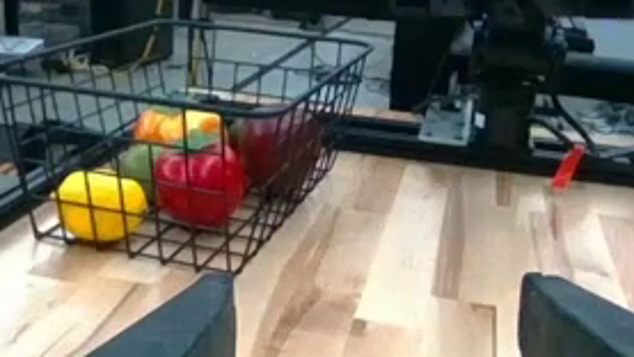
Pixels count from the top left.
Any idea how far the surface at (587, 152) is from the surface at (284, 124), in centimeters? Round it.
32cm
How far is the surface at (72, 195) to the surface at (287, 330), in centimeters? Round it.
19cm
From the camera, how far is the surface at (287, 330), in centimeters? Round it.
45cm
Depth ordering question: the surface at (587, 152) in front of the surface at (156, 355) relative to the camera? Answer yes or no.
No
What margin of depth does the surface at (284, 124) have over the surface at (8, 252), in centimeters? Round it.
9cm
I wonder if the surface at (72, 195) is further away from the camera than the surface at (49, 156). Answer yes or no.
No
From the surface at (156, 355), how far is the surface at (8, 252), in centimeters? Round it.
49cm
